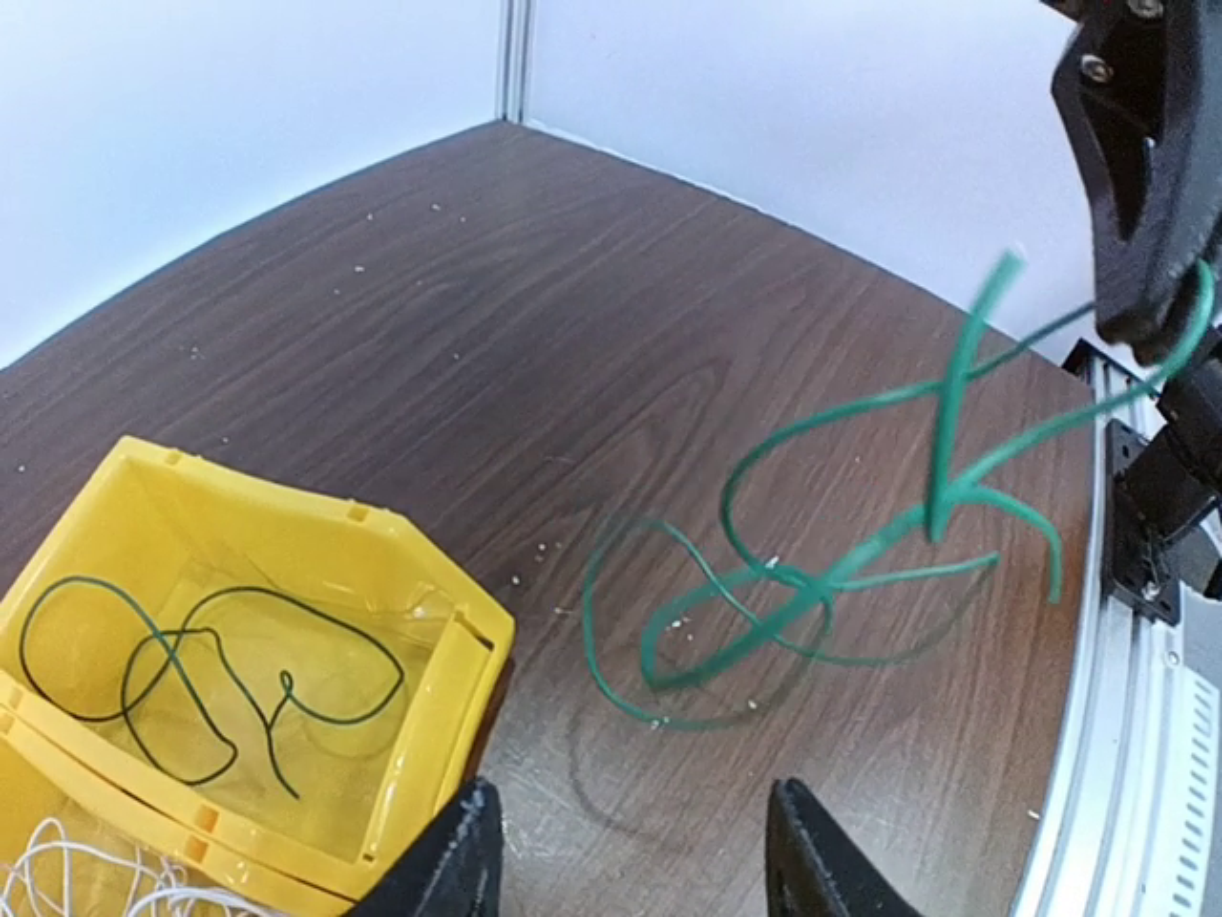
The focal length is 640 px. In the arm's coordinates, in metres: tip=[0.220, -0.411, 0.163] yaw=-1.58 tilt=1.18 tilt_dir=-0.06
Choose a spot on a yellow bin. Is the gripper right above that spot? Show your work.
Yellow bin: pixel (197, 593)
Going straight down, the gripper lands at: (584, 899)
Gap right in the image ≈ -0.190 m
Gap up in the image ≈ 0.107 m
Image right, in the arm's axes = (cos(yaw), sin(yaw)) = (cos(-1.58), sin(-1.58)) = (-0.009, -1.000)
Image up, in the arm's axes = (-sin(yaw), cos(yaw)) = (1.000, -0.009)
Move = gap right × image right + gap up × image up = -0.190 × (-0.009, -1.000) + 0.107 × (1.000, -0.009) = (0.109, 0.189) m
Target = tip + move = (0.220, -0.411) + (0.109, 0.189) = (0.329, -0.222) m
Distance to move = √(0.109² + 0.189²) = 0.218 m
Lined up (within 0.02 m)? 0.218 ≥ 0.02, so no
